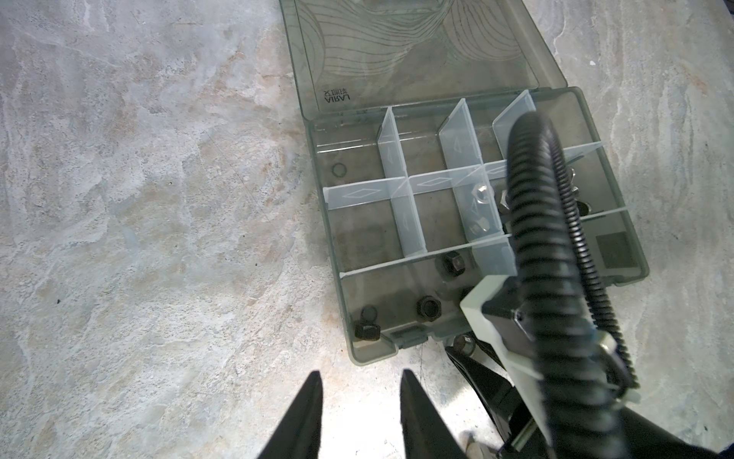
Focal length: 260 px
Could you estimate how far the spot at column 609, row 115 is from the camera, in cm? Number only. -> 34.1
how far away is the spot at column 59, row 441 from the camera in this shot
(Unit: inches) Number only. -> 7.9
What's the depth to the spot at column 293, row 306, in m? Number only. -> 0.244
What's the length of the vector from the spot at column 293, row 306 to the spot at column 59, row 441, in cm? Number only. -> 19.8
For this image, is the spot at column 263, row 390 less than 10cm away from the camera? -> nope
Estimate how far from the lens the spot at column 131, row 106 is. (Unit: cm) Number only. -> 25.6
